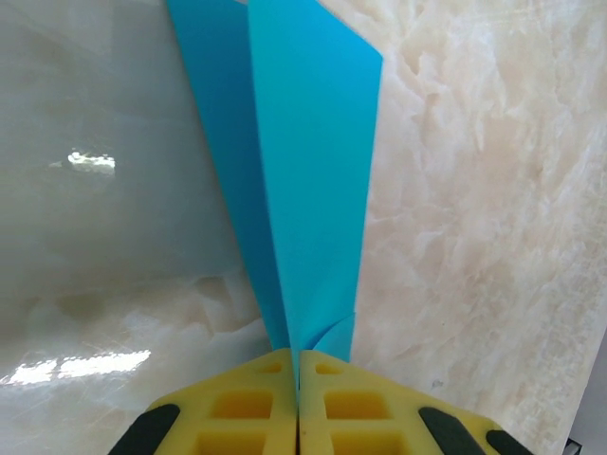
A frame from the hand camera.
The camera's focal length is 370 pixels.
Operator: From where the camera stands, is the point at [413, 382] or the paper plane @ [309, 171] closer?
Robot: paper plane @ [309, 171]
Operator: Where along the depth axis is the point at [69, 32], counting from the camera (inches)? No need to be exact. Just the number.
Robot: 3
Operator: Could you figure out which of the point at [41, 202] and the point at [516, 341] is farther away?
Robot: point at [516, 341]
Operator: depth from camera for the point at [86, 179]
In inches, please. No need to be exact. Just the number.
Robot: 4
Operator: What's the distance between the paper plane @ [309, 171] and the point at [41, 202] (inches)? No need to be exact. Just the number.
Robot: 3
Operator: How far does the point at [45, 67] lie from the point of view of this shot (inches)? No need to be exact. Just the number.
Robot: 3
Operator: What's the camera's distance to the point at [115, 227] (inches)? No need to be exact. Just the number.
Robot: 4
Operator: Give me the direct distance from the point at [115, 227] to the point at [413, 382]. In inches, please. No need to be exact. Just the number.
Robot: 7
